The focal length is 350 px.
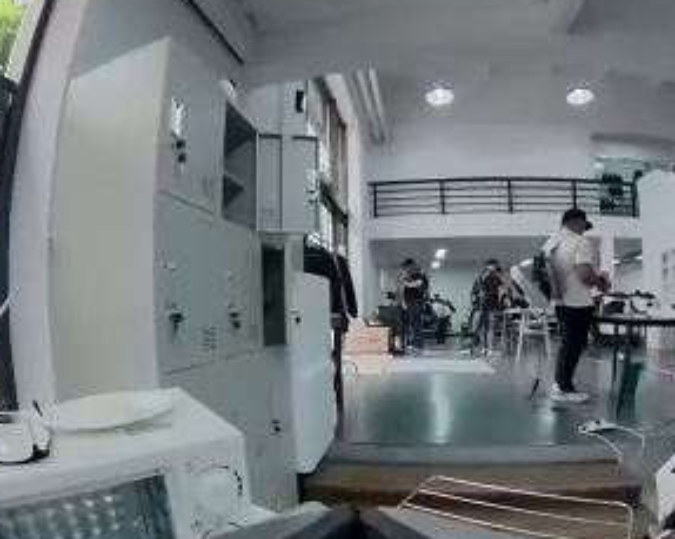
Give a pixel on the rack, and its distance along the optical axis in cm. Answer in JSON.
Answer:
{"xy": [518, 507], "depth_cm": 135.4}

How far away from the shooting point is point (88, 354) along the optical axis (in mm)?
818

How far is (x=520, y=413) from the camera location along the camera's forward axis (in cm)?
234.1

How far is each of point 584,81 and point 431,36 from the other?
4935 millimetres

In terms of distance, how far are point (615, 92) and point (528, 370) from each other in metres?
4.947

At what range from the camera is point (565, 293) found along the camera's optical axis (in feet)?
8.335

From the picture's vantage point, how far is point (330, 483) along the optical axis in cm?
159.1

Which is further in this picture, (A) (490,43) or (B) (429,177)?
(B) (429,177)

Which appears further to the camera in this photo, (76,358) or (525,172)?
(525,172)

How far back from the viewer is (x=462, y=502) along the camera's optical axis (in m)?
1.403

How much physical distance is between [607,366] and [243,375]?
4.474 metres

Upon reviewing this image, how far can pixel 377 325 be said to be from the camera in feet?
16.795

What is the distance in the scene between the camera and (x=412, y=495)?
4.782 ft

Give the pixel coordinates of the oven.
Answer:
(24,530)

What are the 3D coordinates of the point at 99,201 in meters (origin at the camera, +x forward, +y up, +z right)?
(0.848, 0.197, -0.620)

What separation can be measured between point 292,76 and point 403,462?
248.2cm

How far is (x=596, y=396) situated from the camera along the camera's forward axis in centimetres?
253.4

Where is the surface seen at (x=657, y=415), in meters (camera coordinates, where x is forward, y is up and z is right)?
(1.993, -1.020, 2.473)

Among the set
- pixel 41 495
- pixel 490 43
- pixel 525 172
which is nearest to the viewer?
pixel 41 495
